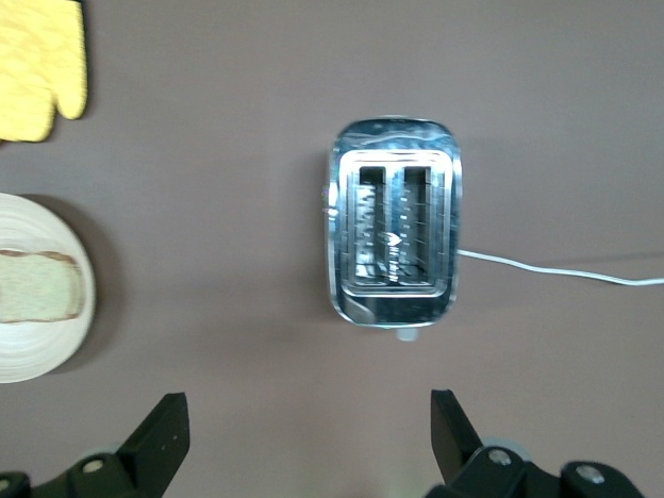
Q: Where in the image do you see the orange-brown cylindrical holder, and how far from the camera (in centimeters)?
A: No orange-brown cylindrical holder visible.
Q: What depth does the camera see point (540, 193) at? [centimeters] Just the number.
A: 65.1
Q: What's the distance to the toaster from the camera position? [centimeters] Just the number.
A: 48.2
